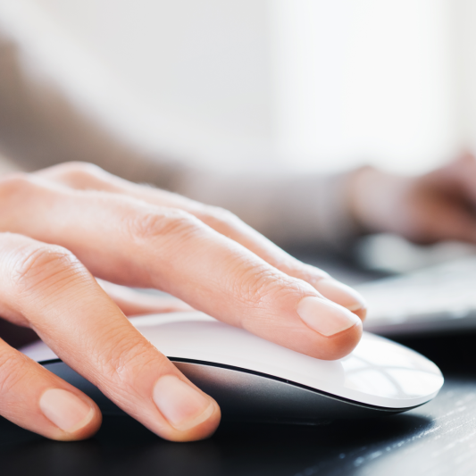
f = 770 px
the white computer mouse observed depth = 0.169 metres
